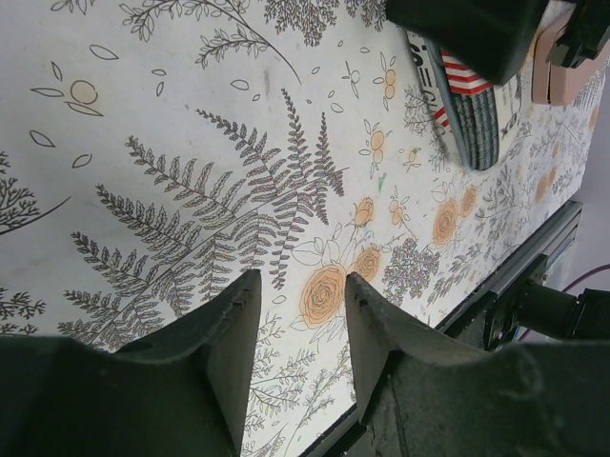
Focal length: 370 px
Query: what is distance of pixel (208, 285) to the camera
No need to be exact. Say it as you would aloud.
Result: Seventeen centimetres
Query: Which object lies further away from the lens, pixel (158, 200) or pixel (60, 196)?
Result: Pixel (158, 200)
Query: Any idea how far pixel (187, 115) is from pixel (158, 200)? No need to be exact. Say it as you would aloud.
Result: Three centimetres
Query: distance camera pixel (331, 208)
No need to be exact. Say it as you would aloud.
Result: Twenty-one centimetres
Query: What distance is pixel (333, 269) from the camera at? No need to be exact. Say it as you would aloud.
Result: Twenty-three centimetres
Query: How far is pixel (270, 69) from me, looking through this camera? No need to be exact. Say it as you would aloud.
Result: Sixteen centimetres
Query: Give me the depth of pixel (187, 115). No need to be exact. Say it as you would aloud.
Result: Fourteen centimetres
